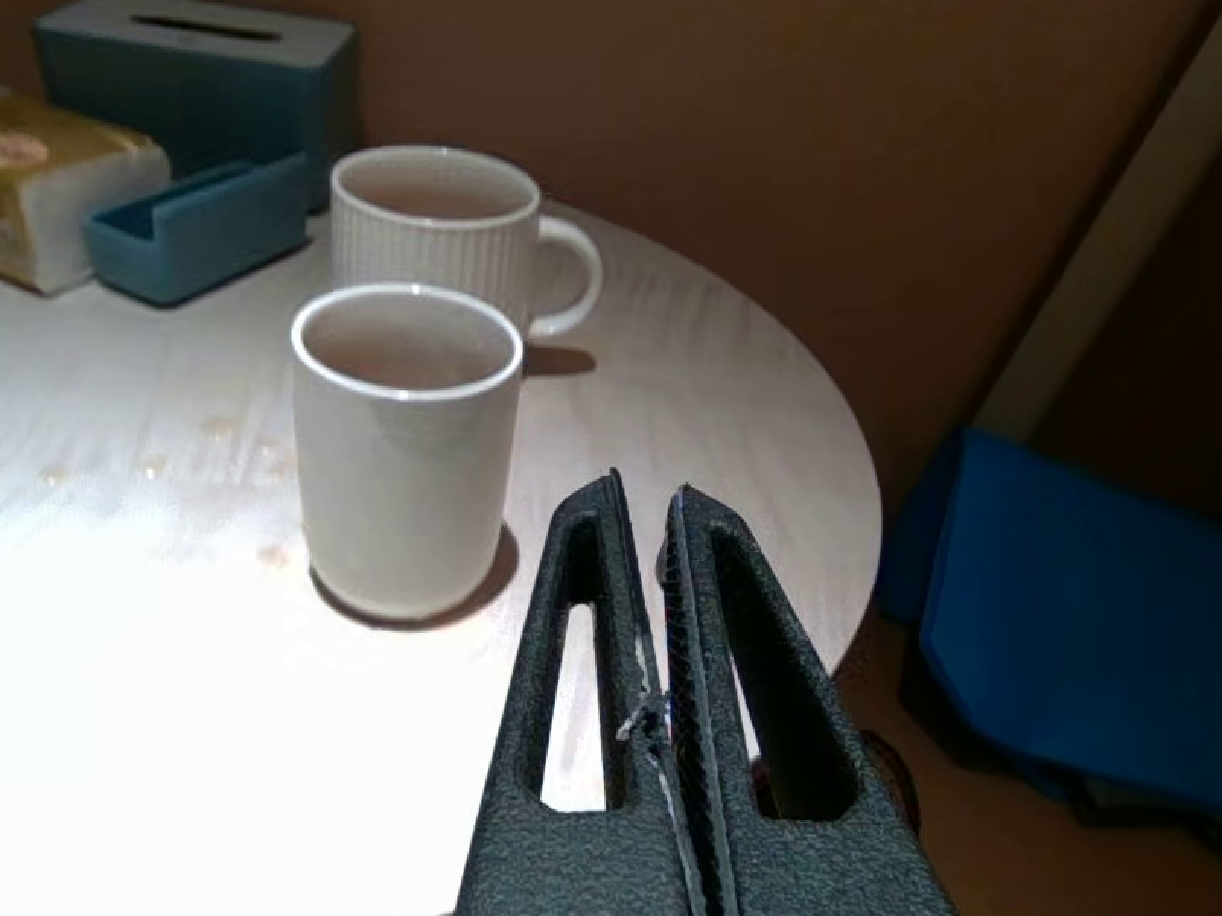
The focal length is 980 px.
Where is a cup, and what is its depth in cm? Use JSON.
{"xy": [445, 225], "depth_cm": 39.9}
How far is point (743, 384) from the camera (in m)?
0.522
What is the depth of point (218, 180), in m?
0.566
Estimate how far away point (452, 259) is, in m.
0.409
